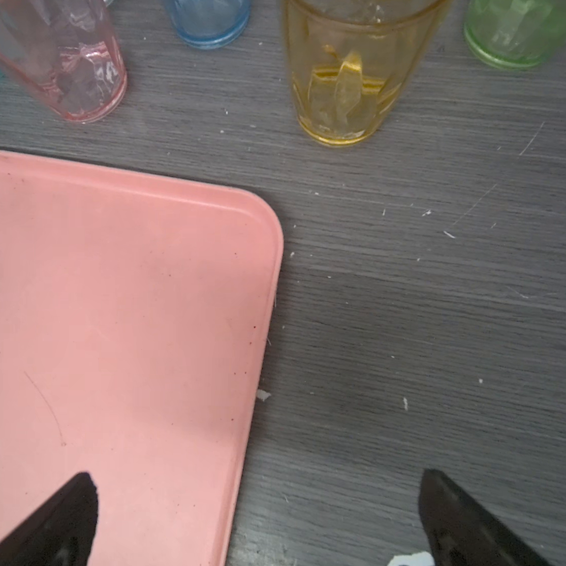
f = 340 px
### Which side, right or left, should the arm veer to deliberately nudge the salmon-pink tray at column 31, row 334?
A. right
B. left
B

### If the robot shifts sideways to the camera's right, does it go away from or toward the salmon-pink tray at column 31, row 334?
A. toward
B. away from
B

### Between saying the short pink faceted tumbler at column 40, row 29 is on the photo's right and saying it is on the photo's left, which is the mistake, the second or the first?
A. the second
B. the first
B

